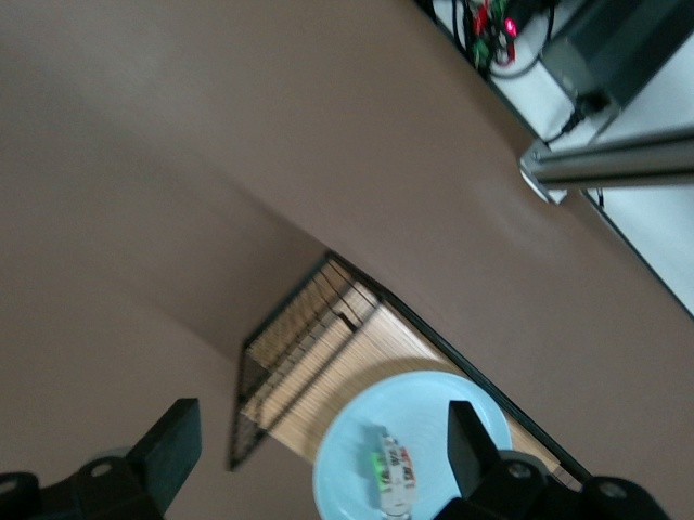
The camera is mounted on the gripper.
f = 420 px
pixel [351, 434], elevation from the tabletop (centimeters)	16.4
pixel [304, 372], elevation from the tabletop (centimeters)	15.6
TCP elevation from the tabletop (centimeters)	34.9
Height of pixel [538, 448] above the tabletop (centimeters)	15.5
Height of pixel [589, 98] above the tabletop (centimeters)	4.2
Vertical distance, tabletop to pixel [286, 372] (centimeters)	16.7
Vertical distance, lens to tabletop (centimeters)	50.2
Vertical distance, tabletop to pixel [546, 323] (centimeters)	0.0
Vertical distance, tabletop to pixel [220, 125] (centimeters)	0.0
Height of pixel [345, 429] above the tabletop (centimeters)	16.6
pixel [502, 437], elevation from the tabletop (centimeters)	17.5
